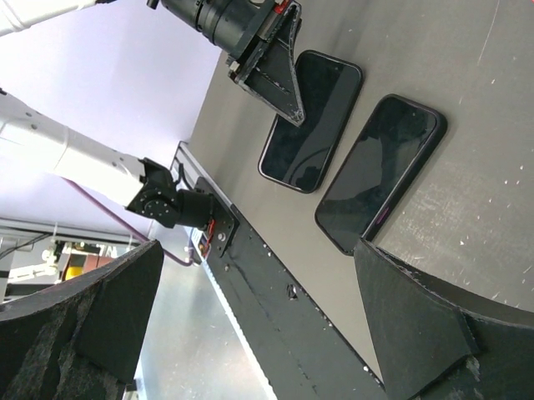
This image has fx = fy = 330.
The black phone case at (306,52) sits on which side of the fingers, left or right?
I'm going with right.
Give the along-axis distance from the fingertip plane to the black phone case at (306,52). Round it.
That'd be 30 centimeters.
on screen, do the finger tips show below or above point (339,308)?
The finger tips appear above point (339,308) in the image.
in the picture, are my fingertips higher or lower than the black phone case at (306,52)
In the picture, the fingertips appear lower than the black phone case at (306,52).
